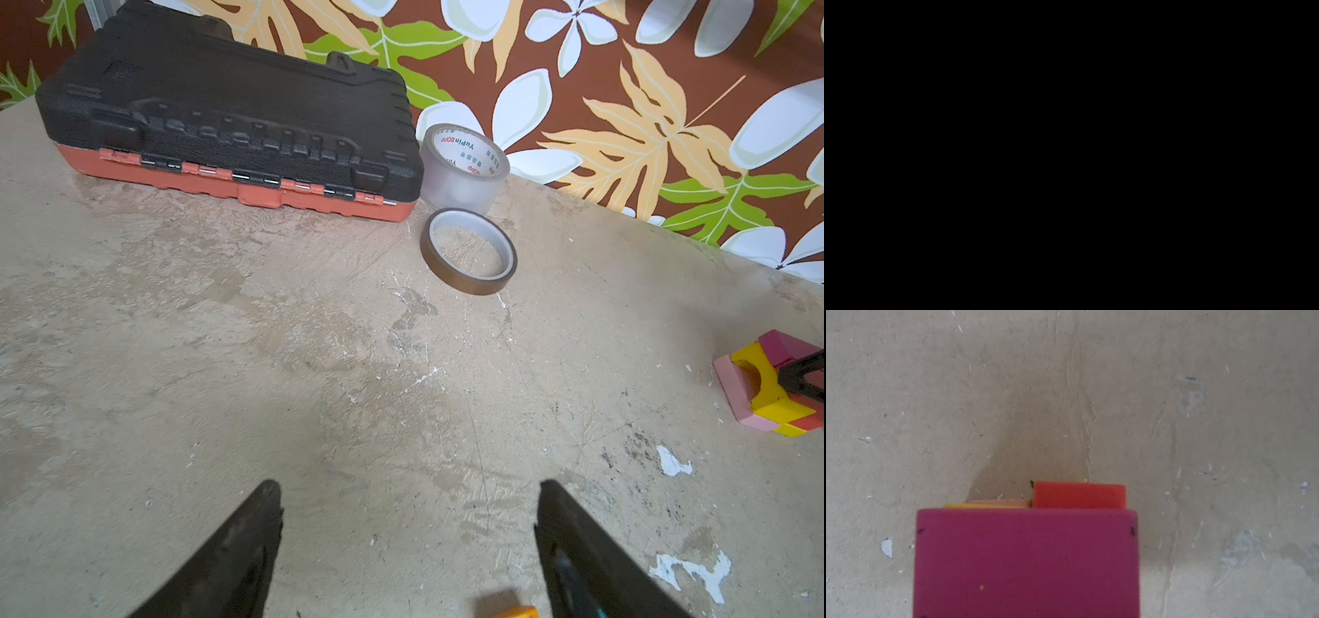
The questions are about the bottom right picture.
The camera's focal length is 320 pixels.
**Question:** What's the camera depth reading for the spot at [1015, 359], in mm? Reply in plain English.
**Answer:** Its depth is about 151 millimeters.

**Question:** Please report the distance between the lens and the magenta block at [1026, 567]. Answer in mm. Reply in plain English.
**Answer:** About 85 millimeters.

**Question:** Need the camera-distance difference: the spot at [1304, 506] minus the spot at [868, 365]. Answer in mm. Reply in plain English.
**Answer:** The spot at [1304, 506] is 21 millimeters farther back.

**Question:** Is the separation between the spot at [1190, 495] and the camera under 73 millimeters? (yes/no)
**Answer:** no

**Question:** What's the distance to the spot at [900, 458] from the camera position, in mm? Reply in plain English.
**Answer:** That's 139 millimeters.

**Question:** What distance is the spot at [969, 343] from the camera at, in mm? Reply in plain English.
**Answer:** Somewhere near 149 millimeters.

